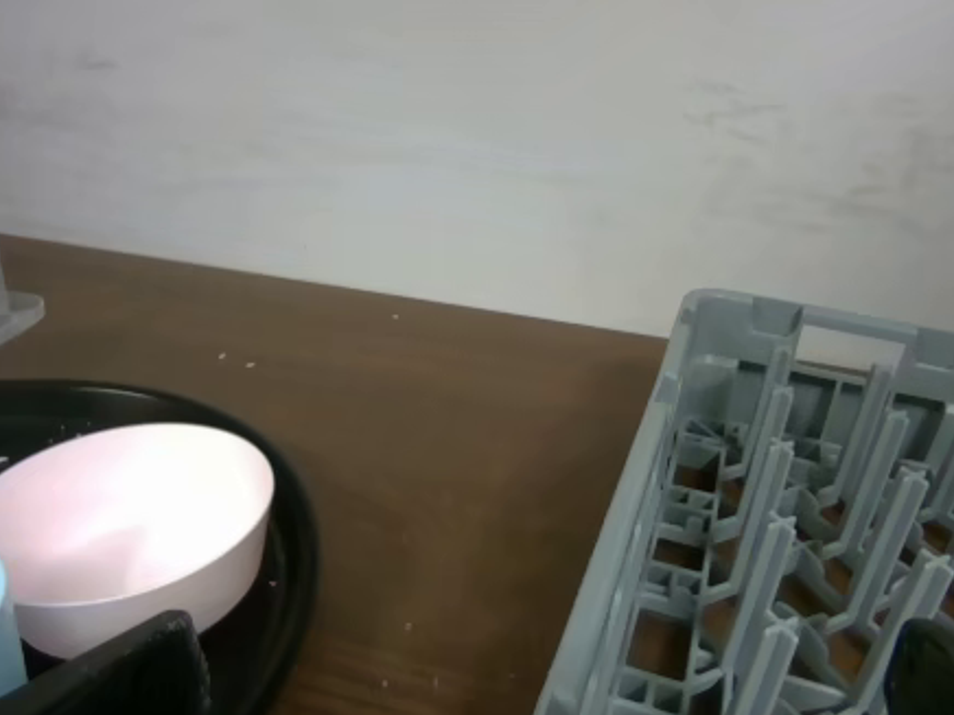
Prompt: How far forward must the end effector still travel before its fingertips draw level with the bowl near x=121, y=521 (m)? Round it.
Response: 0.20 m

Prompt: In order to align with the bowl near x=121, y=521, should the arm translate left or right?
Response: Left

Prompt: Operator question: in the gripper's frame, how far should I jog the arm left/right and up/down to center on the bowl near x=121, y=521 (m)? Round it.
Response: 0.20 m to the left, 0.12 m down

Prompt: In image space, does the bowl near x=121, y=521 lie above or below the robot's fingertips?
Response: Above

